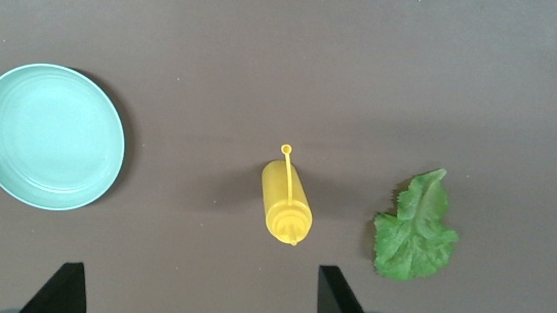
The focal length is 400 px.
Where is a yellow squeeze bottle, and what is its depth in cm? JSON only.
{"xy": [288, 218], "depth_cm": 39.3}
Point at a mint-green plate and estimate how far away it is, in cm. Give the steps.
Pixel: (49, 133)
Opposite edges: (49, 65), (49, 209)
Size in the image = 209 - 65 = 144 px
Actual size ≈ 19.7 cm
Depth = focal length · actual size / size in the image = 400 · 19.7 / 144 = 54.7 cm
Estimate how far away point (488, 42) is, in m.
0.492
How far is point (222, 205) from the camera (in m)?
0.556
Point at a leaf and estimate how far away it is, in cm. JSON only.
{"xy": [414, 245], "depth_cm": 55.0}
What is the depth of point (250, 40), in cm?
50.2
